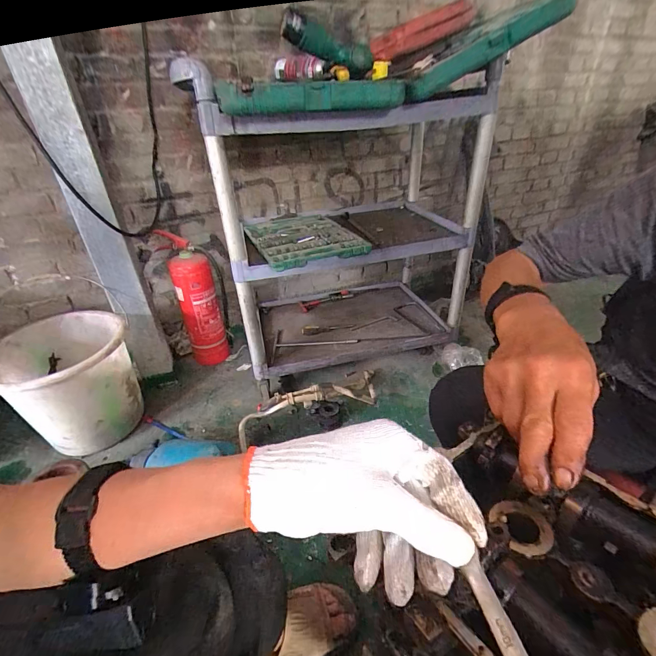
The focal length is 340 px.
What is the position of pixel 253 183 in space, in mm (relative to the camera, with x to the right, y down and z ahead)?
(-242, -469, 1120)

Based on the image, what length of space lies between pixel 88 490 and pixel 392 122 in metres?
0.883

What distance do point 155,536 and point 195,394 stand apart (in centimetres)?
98.7

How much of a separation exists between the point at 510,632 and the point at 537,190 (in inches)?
85.60

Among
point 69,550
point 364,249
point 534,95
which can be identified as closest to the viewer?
point 69,550

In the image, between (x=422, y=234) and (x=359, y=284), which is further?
(x=359, y=284)

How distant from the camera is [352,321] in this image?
1.216 metres

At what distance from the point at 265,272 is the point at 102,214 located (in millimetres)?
432

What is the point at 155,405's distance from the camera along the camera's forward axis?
1.113 meters

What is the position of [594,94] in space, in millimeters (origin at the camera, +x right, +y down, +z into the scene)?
(1393, -1224, 1805)

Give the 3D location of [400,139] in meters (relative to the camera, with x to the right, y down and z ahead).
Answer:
(0.269, -0.701, 1.281)

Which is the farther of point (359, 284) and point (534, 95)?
point (534, 95)

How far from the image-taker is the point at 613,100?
6.213 ft

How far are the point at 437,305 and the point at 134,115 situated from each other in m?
1.217

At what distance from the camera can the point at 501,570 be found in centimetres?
20.2

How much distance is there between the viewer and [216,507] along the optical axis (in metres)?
0.213

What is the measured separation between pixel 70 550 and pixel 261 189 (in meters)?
1.105

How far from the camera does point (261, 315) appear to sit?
131.4 cm

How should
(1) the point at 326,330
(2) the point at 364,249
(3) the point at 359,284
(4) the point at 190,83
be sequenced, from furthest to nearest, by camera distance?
(3) the point at 359,284
(1) the point at 326,330
(2) the point at 364,249
(4) the point at 190,83

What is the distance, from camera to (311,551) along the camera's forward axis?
71.6 cm

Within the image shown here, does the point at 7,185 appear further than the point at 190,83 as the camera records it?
Yes

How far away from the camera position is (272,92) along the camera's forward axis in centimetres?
58.6

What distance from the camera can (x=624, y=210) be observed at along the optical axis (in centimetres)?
40.8
